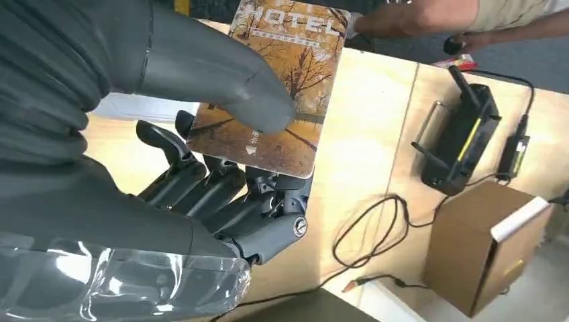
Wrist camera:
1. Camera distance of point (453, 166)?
That's 46.7 cm.
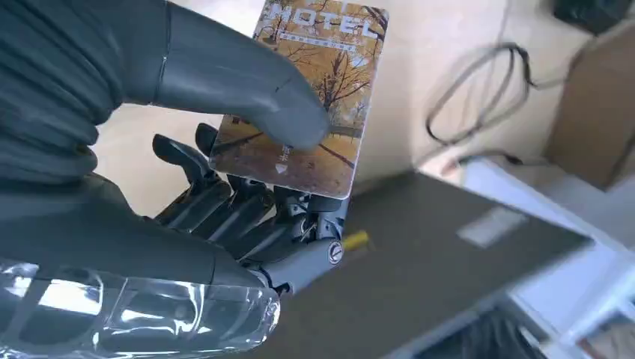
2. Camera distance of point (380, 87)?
That's 38.9 cm.
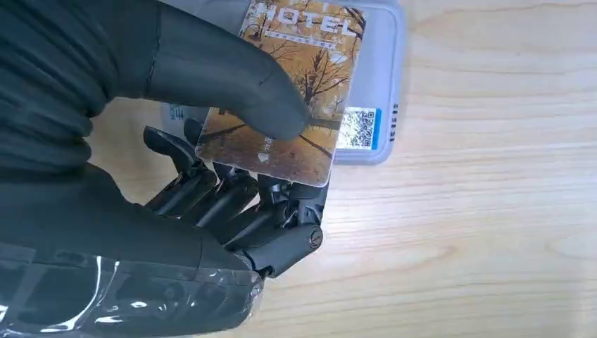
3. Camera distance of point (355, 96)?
That's 16.4 cm.
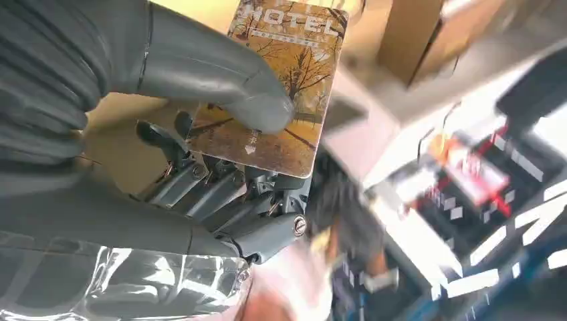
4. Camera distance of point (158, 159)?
That's 36.9 cm.
